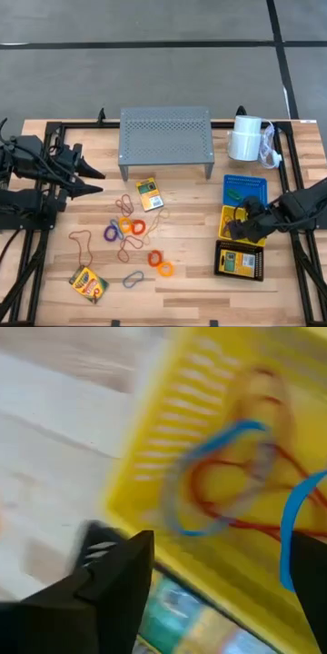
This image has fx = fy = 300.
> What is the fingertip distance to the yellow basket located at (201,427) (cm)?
~7.8 centimeters
